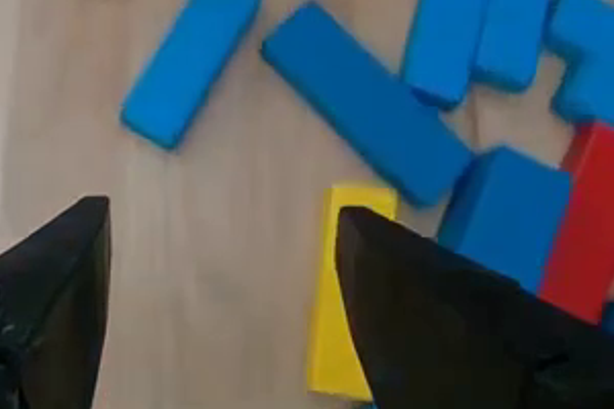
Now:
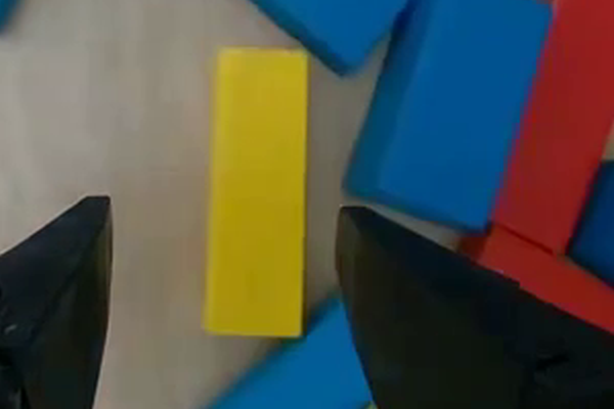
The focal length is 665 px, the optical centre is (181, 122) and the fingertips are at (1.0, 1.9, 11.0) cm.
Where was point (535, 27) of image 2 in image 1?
[559, 191]
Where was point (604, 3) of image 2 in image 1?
[612, 180]
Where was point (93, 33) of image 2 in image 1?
[240, 162]
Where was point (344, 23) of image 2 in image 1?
[421, 171]
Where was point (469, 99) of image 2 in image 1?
[512, 238]
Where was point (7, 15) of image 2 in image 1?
[181, 142]
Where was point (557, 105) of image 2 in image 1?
[576, 251]
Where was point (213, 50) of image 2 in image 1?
[327, 184]
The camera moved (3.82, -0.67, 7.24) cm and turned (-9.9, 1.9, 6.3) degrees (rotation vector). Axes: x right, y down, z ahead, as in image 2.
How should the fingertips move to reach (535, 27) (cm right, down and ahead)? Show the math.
In image 1: (559, 191)
Lens distortion: small
Corrected for the turn = (559, 191) rotated by (9.9, -1.9, -6.3) degrees = (530, 36)
Disparity in y = 36 − 27 = 9 px, too small to triangulate
Estimated depth ≈ 16.2 cm
Right of the camera = (x − centre x) × depth / focal length = (535 − 181) × 16.2 / 665 = 8.6 cm
Down from the camera = (y − centre y) × depth / focal length = (27 − 122) × 16.2 / 665 = -2.3 cm
From the fingertips = (right, down, depth) − fingertips = (8.6, -2.3, 16.2) − (1.0, 1.9, 11.0) = (7.6, -4.2, 5.2) cm
Between the fingers? no
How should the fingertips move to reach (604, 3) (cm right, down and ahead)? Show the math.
In image 1: (612, 180)
Lens distortion: small, but the parallax is too slight for a reliable depth
Estimated depth ≈ 17.7 cm
Right of the camera = (x − centre x) × depth / focal length = (604 − 181) × 17.7 / 665 = 11.3 cm
Down from the camera = (y − centre y) × depth / focal length = (3 − 122) × 17.7 / 665 = -3.2 cm
From the fingertips = (right, down, depth) − fingertips = (11.3, -3.2, 17.7) − (1.0, 1.9, 11.0) = (10.3, -5.1, 6.7) cm
Between the fingers? no
